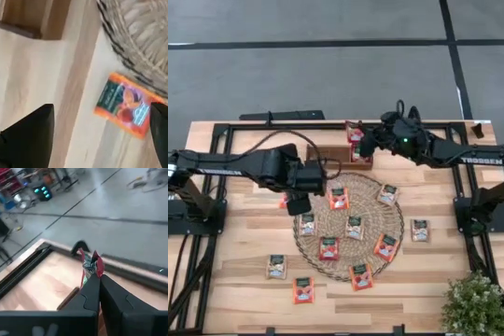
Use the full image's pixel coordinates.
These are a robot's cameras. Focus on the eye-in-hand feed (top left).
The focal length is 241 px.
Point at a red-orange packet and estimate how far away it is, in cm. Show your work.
Pixel: (124, 104)
Edges: (116, 124), (138, 86)
Span in pixels = sqrt((138 - 116)^2 + (124 - 86)^2) = 44 px
Real span ≈ 6.1 cm
Depth = focal length * real span / span in pixels = 241 * 6.1 / 44 = 33.4 cm
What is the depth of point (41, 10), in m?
0.347
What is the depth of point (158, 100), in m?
0.303
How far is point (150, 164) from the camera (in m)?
0.318
